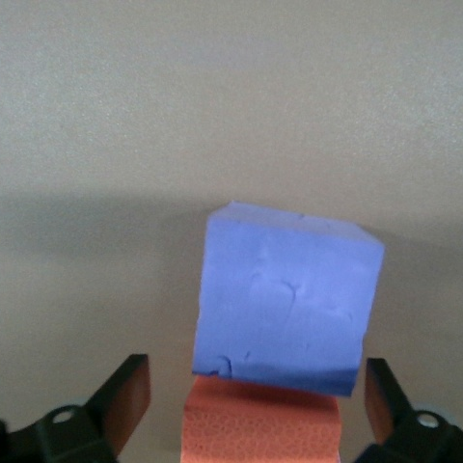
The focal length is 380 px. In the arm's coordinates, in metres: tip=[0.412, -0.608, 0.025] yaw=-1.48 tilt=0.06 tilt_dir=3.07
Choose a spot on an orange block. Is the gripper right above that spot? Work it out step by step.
Orange block: pixel (259, 430)
Where the gripper would land: (258, 377)
Error right in the image: about 0.003 m
Error up in the image: about -0.003 m
Image right, in the arm's axes = (cos(yaw), sin(yaw)) = (cos(-1.48), sin(-1.48)) = (0.091, -0.996)
Image up, in the arm's axes = (-sin(yaw), cos(yaw)) = (0.996, 0.091)
Move = error right * image right + error up * image up = 0.003 * (0.091, -0.996) + (-0.003) * (0.996, 0.091) = (-0.003, -0.003) m
New position = tip + move = (0.412, -0.608) + (-0.003, -0.003) = (0.409, -0.611) m
Length of the move = sqrt((-0.003)^2 + (-0.003)^2) = 0.004 m
Lined up (within 0.02 m)? 0.004 < 0.02, so yes
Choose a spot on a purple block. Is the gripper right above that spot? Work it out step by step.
Purple block: pixel (287, 293)
Where the gripper would land: (258, 377)
Error right in the image: about 0.013 m
Error up in the image: about 0.047 m
Image right, in the arm's axes = (cos(yaw), sin(yaw)) = (cos(-1.48), sin(-1.48)) = (0.091, -0.996)
Image up, in the arm's axes = (-sin(yaw), cos(yaw)) = (0.996, 0.091)
Move = error right * image right + error up * image up = 0.013 * (0.091, -0.996) + 0.047 * (0.996, 0.091) = (0.048, -0.009) m
New position = tip + move = (0.412, -0.608) + (0.048, -0.009) = (0.460, -0.617) m
Length of the move = sqrt(0.048^2 + (-0.009)^2) = 0.049 m
Lined up (within 0.02 m)? 0.049 >= 0.02, so no
